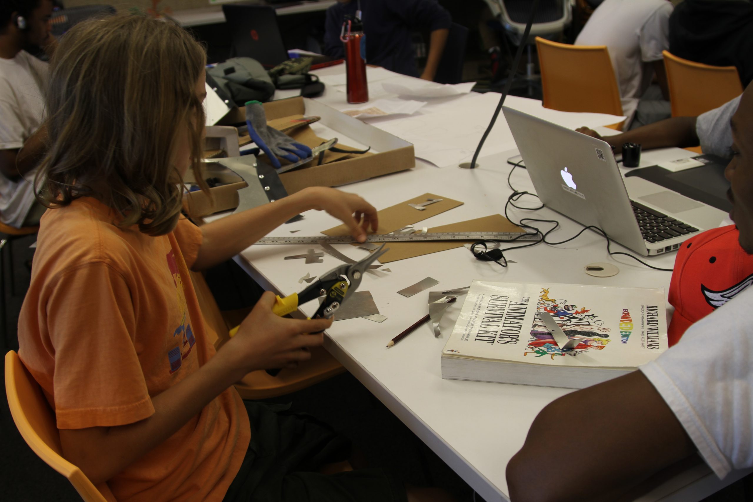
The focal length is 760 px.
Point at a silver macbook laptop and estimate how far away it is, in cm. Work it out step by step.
Location: (604, 188)
Edges: (502, 108), (689, 236)
Size in pixels = √((689 - 502)² + (236 - 108)²) = 227 px
Physical size ≈ 34.4 cm
Depth = focal length · physical size / size in pixels = 760 · 34.4 / 227 = 115.2 cm
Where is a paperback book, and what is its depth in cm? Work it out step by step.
Location: (534, 350)
Edges: (444, 346), (666, 326)
Size in pixels = √((666 - 444)² + (346 - 326)²) = 223 px
Physical size ≈ 26.4 cm
Depth = focal length · physical size / size in pixels = 760 · 26.4 / 223 = 90.0 cm
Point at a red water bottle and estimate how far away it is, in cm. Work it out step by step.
Location: (355, 59)
Edges: (351, 16), (358, 102)
Size in pixels = √((358 - 351)² + (102 - 16)²) = 86 px
Physical size ≈ 22.3 cm
Depth = focal length · physical size / size in pixels = 760 · 22.3 / 86 = 197.1 cm
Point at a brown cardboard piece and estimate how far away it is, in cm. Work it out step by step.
Location: (444, 246)
Edges: (379, 258), (508, 221)
Size in pixels = √((508 - 379)² + (258 - 221)²) = 134 px
Physical size ≈ 21.6 cm
Depth = focal length · physical size / size in pixels = 760 · 21.6 / 134 = 122.5 cm
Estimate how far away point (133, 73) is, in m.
0.884
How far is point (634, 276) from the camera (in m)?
1.059
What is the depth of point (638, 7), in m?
2.262
